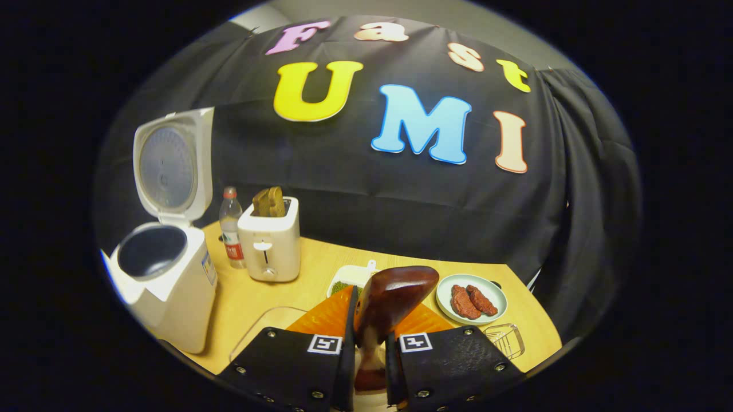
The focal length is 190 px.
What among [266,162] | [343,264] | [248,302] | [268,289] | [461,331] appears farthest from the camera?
[266,162]

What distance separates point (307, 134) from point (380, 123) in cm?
24.6

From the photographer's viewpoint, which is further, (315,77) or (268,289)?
(315,77)

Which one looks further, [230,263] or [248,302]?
[230,263]

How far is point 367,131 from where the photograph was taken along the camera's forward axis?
1.821 feet

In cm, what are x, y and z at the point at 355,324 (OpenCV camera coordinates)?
(-0.7, 6.9, 8.0)

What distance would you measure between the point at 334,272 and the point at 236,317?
0.27 meters

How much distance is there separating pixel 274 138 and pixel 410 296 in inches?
26.87

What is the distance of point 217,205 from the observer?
60.7 centimetres

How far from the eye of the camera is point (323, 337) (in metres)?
0.06

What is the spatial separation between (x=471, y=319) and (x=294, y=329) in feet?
1.26

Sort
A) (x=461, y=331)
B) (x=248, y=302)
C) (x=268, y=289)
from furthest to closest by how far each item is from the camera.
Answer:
(x=268, y=289), (x=248, y=302), (x=461, y=331)

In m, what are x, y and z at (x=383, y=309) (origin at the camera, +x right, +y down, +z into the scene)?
(0.007, 0.046, 0.066)

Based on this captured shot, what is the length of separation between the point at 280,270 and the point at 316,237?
315mm

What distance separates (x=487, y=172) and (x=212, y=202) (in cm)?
113.1

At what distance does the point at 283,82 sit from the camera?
0.47 m

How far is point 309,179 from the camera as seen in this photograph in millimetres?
597

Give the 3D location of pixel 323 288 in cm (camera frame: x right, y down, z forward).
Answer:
(-9.7, 19.8, 36.6)

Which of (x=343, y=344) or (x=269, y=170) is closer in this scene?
(x=343, y=344)

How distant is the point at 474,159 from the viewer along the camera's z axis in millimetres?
567

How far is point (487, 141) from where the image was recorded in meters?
0.55

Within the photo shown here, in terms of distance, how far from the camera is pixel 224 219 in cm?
31.0

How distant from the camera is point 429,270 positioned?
70 millimetres
